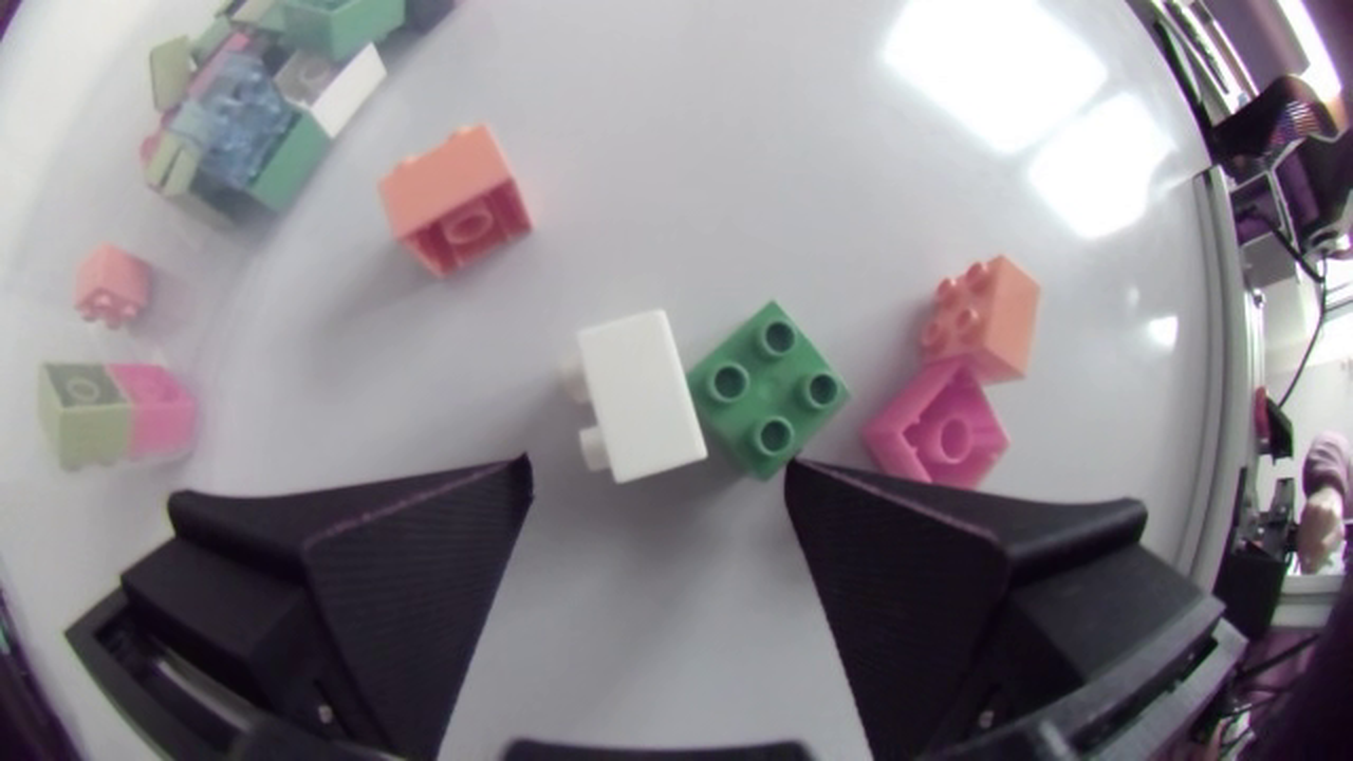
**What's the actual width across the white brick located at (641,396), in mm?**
20 mm

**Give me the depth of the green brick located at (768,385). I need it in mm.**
108 mm

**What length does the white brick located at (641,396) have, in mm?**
32 mm

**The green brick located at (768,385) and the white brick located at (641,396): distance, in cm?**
3.2 cm

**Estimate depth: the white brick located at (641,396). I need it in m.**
0.094 m

